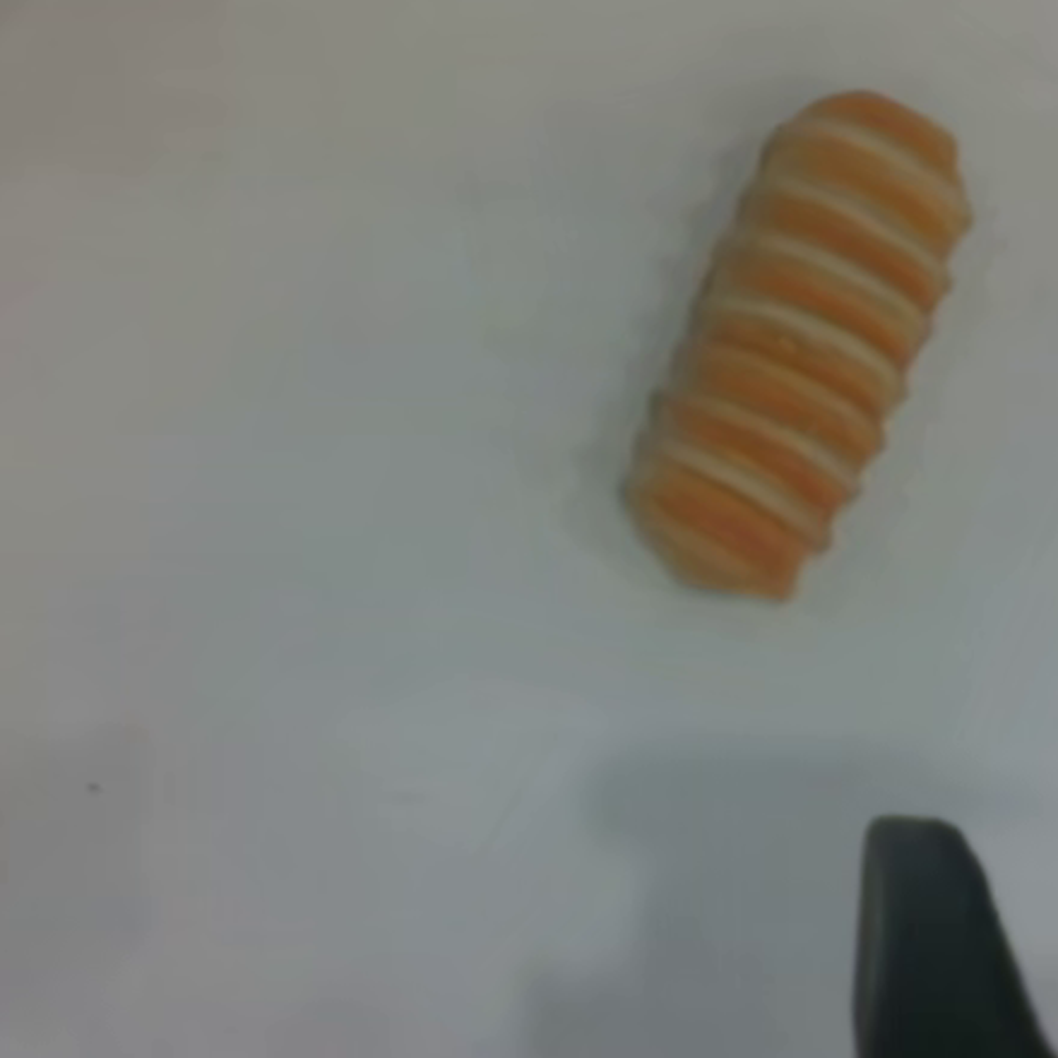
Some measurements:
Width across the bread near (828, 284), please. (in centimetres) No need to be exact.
To fit around the bread near (828, 284), the fingers should spread 6 cm.

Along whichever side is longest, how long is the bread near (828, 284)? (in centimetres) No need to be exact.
The overall length of the bread near (828, 284) works out to 14 cm.

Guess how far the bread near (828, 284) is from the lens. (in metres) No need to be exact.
Looking through the camera, the bread near (828, 284) is about 0.38 m away.

